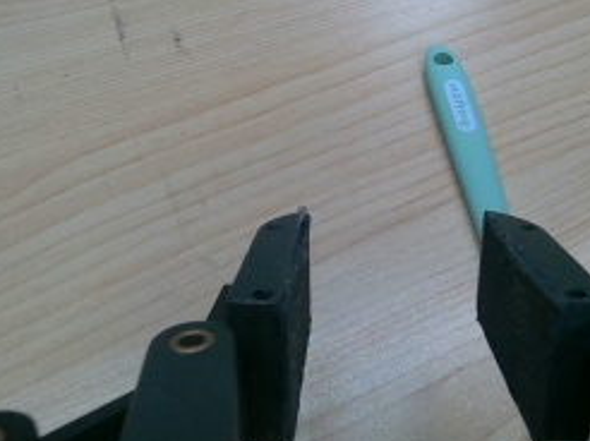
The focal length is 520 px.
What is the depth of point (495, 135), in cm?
18.4
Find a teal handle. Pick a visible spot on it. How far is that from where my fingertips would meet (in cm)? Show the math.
Where the fingertips would meet: at (390, 255), depth ≈ 11.2 cm
Teal handle: at (449, 89), depth ≈ 18.6 cm
Forward = object depth - fingertip depth = 18.6 - 11.2 = 7.4 cm
Right of the fingertips ≈ 2.8 cm
Down from the fingertips ≈ -5.5 cm
Total distance = √(forward² + right² + down²) = √(7.4² + 2.8² + (-5.5)²) = 9.6 cm
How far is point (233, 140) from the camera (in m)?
0.183
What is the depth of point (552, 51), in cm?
20.5
